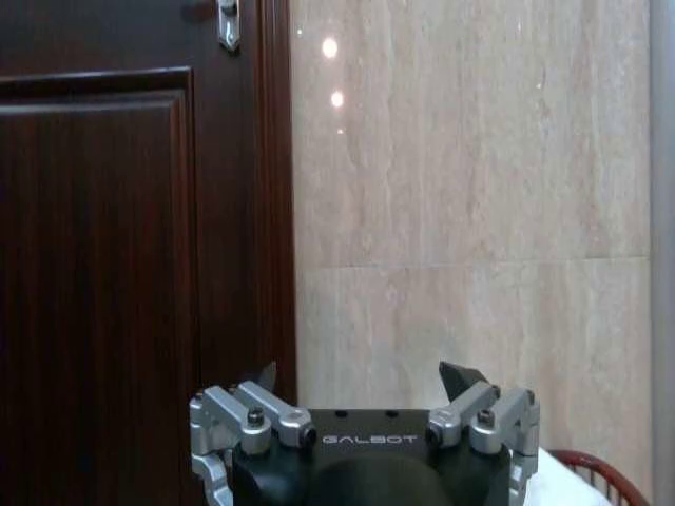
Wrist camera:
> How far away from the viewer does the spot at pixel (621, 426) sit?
0.474 meters
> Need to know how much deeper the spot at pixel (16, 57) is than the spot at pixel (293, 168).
0.103 meters
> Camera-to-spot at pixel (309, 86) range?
0.484 meters
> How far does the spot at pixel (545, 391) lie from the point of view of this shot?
0.477 meters
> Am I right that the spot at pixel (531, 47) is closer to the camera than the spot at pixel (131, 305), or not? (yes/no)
Yes
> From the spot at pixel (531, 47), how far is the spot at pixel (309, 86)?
0.313 meters
